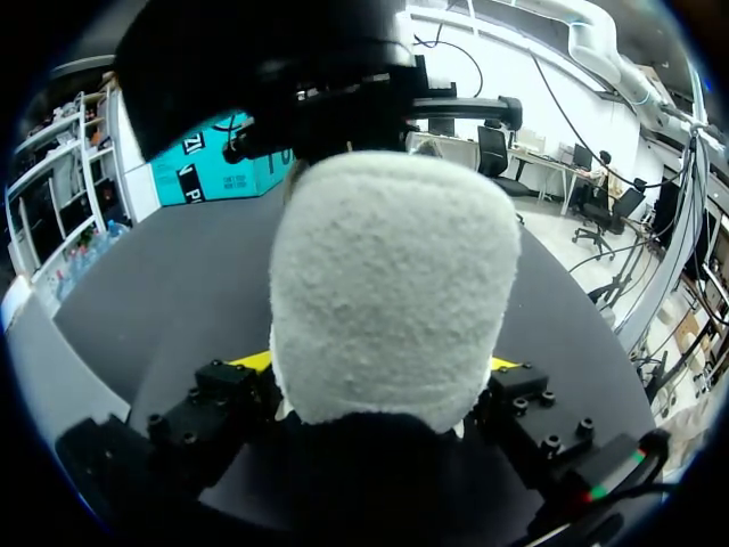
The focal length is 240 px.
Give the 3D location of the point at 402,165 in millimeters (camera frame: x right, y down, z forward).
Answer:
(6, -20, 44)

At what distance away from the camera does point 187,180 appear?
335 mm

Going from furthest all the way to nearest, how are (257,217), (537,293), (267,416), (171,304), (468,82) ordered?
(468,82)
(257,217)
(537,293)
(171,304)
(267,416)

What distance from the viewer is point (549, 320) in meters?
0.155

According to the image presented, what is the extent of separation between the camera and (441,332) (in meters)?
0.048

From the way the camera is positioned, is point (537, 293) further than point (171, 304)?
Yes

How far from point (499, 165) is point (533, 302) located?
2469 mm

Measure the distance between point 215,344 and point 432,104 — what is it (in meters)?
0.182

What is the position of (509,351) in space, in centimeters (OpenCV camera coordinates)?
(9.4, 5.7, 13.5)

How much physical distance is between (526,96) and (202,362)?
4026mm

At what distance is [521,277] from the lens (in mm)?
203

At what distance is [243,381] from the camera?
64 millimetres

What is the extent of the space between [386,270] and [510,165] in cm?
325.6

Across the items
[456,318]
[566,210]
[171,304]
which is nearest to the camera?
[456,318]

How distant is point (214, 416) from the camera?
0.048 m

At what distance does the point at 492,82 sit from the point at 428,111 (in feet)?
11.783

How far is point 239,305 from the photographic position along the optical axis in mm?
162

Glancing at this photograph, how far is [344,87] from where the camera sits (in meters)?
0.071

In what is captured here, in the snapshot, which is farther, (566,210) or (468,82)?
(566,210)

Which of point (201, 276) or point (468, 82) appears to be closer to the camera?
point (201, 276)

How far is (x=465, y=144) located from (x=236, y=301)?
3.293 meters

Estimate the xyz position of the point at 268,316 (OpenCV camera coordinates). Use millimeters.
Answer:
(-72, 34, 156)

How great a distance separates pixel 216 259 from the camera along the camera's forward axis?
0.211 m
